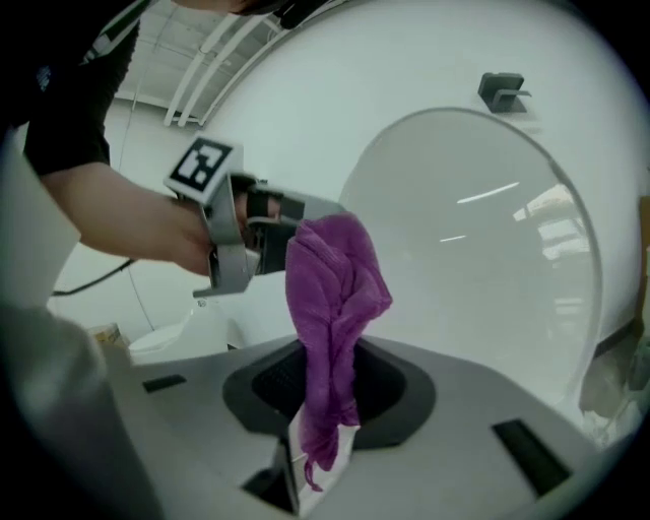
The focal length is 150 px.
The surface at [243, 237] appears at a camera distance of 0.16 meters.
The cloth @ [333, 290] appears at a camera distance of 0.10 meters.
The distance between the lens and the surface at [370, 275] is 0.11 meters.
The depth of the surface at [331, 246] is 0.11 meters.
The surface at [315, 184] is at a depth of 0.56 meters.
